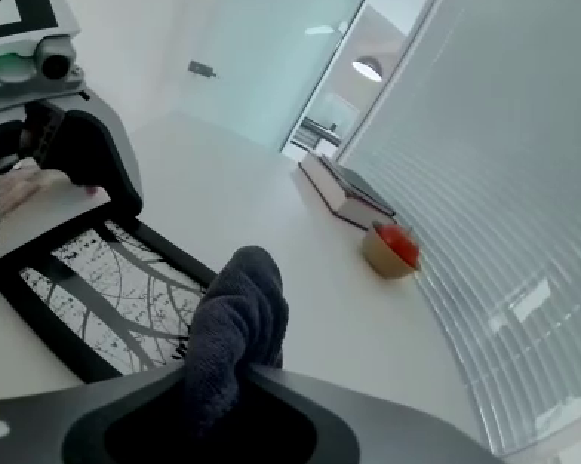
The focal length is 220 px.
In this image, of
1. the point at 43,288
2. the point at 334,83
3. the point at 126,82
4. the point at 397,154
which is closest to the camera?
the point at 43,288

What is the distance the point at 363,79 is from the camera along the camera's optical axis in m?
2.086

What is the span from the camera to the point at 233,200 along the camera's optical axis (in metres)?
0.299

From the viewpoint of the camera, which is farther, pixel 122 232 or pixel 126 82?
pixel 126 82

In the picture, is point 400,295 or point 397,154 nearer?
point 400,295

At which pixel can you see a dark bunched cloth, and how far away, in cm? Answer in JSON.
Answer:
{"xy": [236, 312], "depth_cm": 10.5}

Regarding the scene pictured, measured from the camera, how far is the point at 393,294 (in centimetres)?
37.5

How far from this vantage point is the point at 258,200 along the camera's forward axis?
0.341 metres

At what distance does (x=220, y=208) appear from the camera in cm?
26.6

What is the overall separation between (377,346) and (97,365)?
0.876 ft

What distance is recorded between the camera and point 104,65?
3.593 ft

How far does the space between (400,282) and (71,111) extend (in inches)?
20.89

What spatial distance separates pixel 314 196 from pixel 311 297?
1.067 ft

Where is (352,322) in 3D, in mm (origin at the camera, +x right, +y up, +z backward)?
(72, -98, -245)

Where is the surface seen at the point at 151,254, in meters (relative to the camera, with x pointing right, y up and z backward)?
(-0.103, -0.015, -0.146)

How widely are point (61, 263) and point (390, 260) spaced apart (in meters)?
0.404

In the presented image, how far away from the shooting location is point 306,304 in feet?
0.724

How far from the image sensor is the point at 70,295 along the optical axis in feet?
0.279
